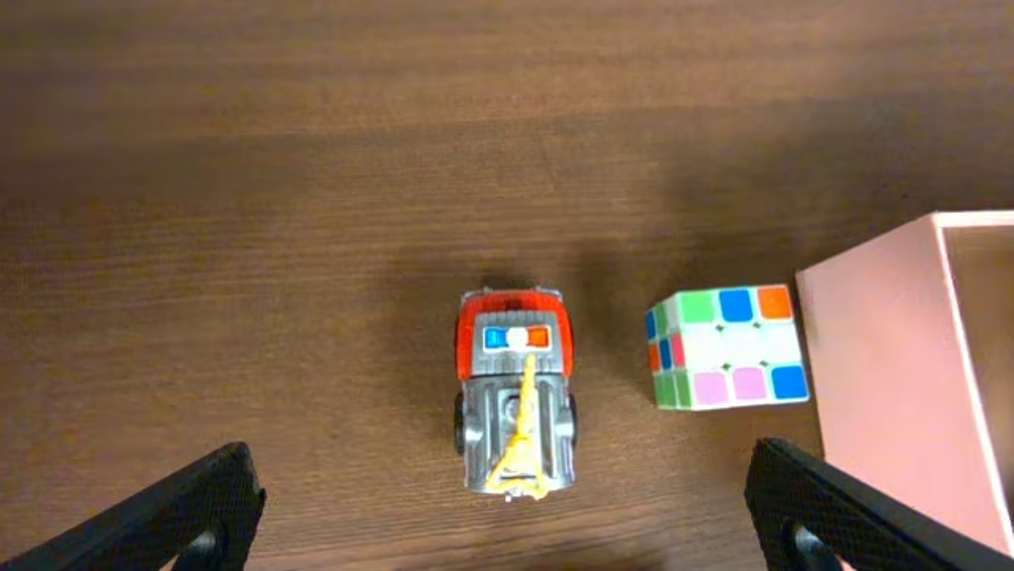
> Let me know whether the multicoloured puzzle cube located at column 728, row 344 exceeds 50 mm in width.
yes
> What depth would a depth sensor at the camera report for the multicoloured puzzle cube located at column 728, row 344, in millimeters?
244 mm
